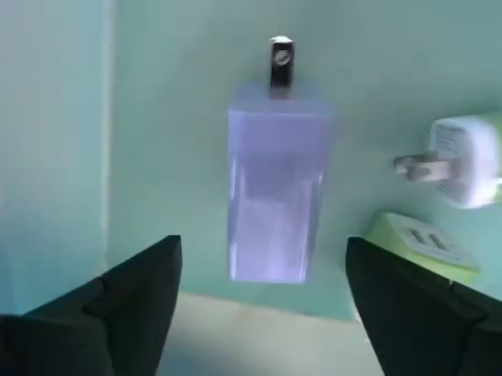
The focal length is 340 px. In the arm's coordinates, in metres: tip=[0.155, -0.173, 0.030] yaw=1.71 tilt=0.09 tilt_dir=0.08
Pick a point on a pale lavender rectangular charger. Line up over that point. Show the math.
Pale lavender rectangular charger: pixel (275, 183)
Spot straight below the gripper: (262, 248)
Gap right in the image ≈ 0.003 m
Gap up in the image ≈ 0.023 m
Image right, in the arm's axes = (cos(yaw), sin(yaw)) = (cos(1.71), sin(1.71)) = (-0.139, 0.990)
Image up, in the arm's axes = (-sin(yaw), cos(yaw)) = (-0.990, -0.139)
Move = gap right × image right + gap up × image up = 0.003 × (-0.139, 0.990) + 0.023 × (-0.990, -0.139) = (-0.023, 0.000) m
Goal = tip + move = (0.155, -0.173) + (-0.023, 0.000) = (0.132, -0.173) m
Distance to move = √((-0.023)² + 0.000²) = 0.023 m
Already lined up (within 0.02 m)? 0.023 ≥ 0.02, so no
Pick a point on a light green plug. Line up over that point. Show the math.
Light green plug: pixel (499, 157)
Spot straight below the gripper: (262, 248)
Gap right in the image ≈ 0.076 m
Gap up in the image ≈ 0.027 m
Image right, in the arm's axes = (cos(yaw), sin(yaw)) = (cos(1.71), sin(1.71)) = (-0.139, 0.990)
Image up, in the arm's axes = (-sin(yaw), cos(yaw)) = (-0.990, -0.139)
Move = gap right × image right + gap up × image up = 0.076 × (-0.139, 0.990) + 0.027 × (-0.990, -0.139) = (-0.037, 0.071) m
Goal = tip + move = (0.155, -0.173) + (-0.037, 0.071) = (0.118, -0.102) m
Distance to move = √((-0.037)² + 0.071²) = 0.080 m
Already lined up (within 0.02 m)? 0.080 ≥ 0.02, so no
